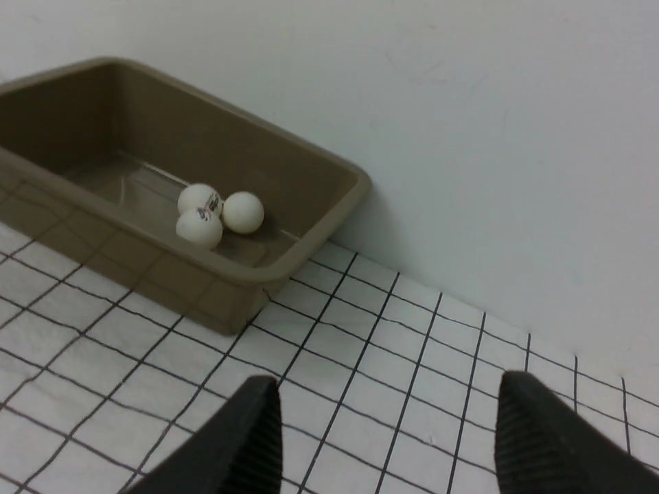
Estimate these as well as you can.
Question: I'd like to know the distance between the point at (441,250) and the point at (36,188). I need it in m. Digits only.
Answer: 0.347

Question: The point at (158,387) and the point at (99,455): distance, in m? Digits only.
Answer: 0.065

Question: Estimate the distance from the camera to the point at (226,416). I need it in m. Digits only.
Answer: 0.097

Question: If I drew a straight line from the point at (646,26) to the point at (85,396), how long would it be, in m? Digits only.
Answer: 0.458

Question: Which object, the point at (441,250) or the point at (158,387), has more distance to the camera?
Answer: point at (441,250)

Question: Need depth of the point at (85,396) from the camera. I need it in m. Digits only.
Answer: 0.423

